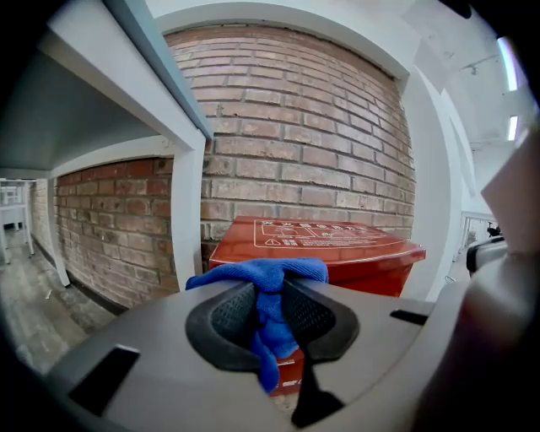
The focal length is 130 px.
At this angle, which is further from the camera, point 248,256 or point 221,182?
point 221,182

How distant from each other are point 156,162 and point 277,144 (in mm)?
356

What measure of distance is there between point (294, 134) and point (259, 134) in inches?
3.97

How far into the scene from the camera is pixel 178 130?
0.527 feet

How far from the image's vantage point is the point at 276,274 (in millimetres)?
99

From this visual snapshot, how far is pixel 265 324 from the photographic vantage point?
0.099 meters

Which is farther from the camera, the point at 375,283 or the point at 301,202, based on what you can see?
the point at 301,202

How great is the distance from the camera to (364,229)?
250 mm

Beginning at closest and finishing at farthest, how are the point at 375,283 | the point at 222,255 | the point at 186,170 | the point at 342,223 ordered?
the point at 222,255 < the point at 375,283 < the point at 186,170 < the point at 342,223

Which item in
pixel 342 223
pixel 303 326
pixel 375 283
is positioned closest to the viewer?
pixel 303 326

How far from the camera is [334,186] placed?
14.44 inches

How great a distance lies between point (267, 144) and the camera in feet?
1.075

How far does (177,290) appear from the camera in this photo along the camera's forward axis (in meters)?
0.333

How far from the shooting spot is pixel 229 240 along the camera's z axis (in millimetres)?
157

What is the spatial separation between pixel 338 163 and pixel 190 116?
0.410 meters

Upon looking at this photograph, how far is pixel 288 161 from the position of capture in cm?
34.2

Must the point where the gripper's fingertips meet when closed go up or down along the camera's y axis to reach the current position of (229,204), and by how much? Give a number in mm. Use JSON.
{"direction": "up", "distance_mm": 79}

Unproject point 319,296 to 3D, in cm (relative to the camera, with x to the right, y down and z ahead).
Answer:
(3.1, 5.1, 6.8)

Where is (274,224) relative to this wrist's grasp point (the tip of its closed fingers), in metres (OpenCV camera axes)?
(0.001, -0.034, 0.129)

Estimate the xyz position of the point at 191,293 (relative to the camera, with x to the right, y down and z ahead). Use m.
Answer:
(-0.048, 0.049, 0.064)

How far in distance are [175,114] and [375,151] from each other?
0.610m

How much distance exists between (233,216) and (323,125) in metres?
0.398

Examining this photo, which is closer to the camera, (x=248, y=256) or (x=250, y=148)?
(x=248, y=256)

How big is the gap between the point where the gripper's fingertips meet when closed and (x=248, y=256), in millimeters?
39

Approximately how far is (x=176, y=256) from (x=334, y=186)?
474mm

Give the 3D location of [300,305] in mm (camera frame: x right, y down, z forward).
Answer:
(22, 67, 80)

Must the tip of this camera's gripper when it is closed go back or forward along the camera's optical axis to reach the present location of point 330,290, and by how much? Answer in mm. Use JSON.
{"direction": "back", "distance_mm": 38}
